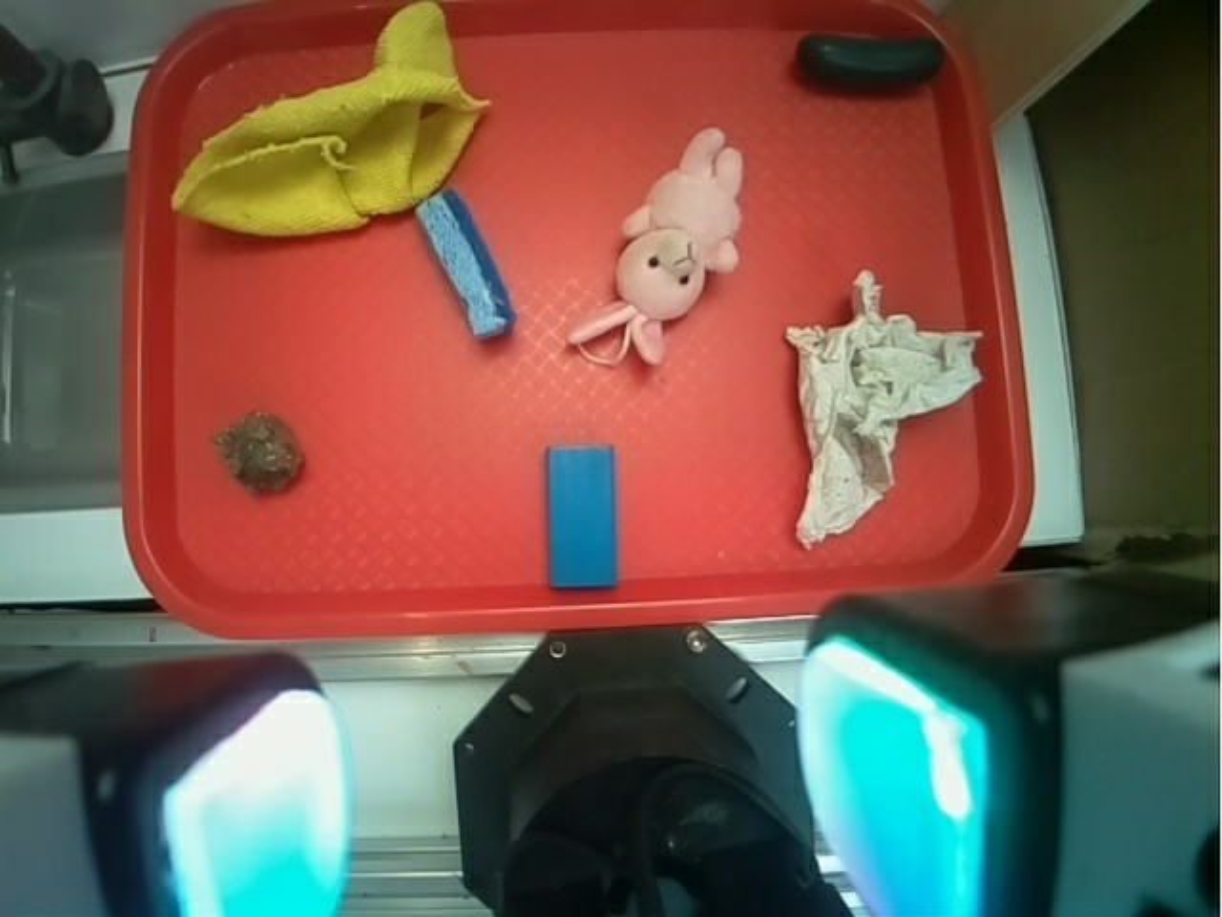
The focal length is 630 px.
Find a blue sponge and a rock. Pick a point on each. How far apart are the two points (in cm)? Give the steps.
Blue sponge: at (464, 262), depth ≈ 26.4 cm
Rock: at (258, 449), depth ≈ 27.2 cm
Gap across the image ≈ 12.1 cm
Depth gap = 27.2 - 26.4 = 0.8 cm
Distance = √(gap across the image² + depth gap²) = √(12.1² + 0.8²) = 12.1 cm
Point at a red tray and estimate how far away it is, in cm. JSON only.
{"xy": [571, 593], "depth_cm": 27.2}
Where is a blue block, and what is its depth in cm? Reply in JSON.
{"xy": [579, 516], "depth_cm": 26.8}
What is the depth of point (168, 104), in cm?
27.8
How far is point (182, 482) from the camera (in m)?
0.278
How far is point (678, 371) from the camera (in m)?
0.284
